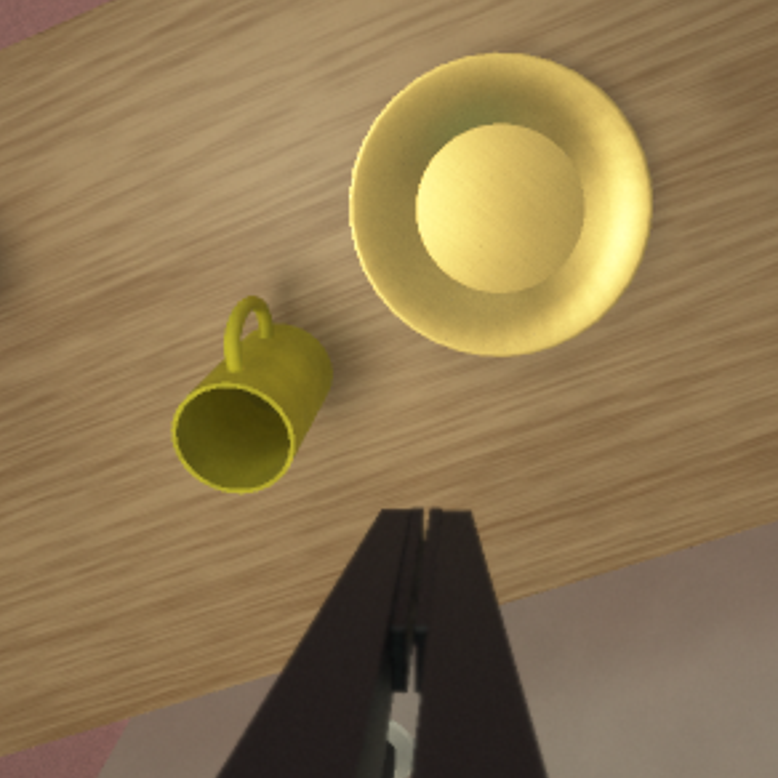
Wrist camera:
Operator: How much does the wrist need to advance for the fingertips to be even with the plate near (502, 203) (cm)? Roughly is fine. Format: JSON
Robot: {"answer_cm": 39}
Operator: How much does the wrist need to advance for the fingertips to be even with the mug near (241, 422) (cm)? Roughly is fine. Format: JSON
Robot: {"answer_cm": 36}
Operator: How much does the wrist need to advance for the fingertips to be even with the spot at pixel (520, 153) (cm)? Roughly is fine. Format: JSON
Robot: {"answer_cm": 39}
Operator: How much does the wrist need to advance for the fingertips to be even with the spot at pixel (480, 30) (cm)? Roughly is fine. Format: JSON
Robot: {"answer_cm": 39}
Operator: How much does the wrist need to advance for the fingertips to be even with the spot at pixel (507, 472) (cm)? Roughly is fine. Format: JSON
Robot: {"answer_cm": 39}
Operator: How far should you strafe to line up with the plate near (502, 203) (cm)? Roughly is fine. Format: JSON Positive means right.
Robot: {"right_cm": 2}
